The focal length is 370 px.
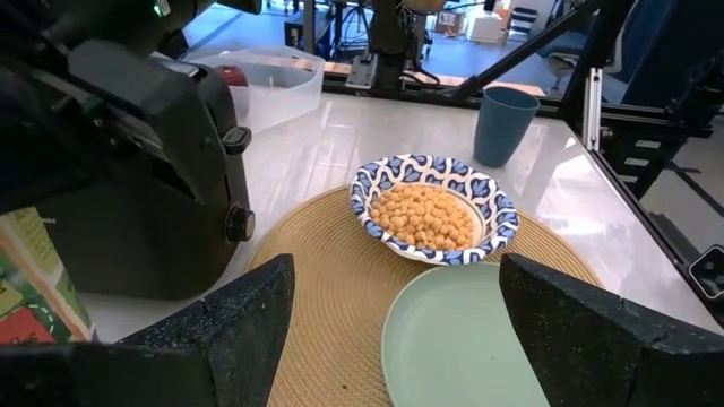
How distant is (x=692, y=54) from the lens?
263.3 centimetres

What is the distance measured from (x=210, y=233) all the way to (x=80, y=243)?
9.1 centimetres

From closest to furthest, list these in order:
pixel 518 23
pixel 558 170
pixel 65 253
1. pixel 65 253
2. pixel 558 170
3. pixel 518 23

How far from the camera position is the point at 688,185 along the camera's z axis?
242.2 cm

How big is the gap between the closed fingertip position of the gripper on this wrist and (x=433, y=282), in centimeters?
24.5

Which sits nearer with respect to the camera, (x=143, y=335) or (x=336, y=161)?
(x=143, y=335)

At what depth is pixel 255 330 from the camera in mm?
77

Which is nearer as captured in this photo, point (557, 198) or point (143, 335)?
point (143, 335)

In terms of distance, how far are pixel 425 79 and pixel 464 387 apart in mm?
635

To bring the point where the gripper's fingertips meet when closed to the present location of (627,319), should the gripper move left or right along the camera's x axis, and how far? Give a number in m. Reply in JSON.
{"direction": "right", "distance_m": 0.037}

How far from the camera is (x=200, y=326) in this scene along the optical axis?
6.4cm

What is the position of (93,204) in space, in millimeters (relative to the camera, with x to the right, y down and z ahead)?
(-186, -2, 248)

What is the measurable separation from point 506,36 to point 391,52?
401.2cm

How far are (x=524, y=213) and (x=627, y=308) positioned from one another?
438 millimetres

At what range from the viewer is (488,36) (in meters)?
4.026

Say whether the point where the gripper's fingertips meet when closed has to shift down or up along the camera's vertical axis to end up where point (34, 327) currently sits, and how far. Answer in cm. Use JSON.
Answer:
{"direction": "down", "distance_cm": 3.7}

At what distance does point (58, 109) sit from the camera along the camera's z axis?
0.425ft

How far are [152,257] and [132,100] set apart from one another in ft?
0.654

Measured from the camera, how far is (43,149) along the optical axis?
5.17 inches

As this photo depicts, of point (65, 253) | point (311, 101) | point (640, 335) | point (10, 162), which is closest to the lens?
point (640, 335)

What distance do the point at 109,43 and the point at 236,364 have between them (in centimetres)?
12.9

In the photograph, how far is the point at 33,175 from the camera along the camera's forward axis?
0.132 meters

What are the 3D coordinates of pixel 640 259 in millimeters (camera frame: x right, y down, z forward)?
(333, 63, 439)

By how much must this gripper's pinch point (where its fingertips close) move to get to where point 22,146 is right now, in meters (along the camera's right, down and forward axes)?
(-0.129, -0.040, 0.016)

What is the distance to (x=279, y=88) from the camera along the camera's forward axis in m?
0.713

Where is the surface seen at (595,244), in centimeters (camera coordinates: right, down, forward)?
(28.6, 4.6, 45.2)

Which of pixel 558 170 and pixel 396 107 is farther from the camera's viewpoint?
pixel 396 107
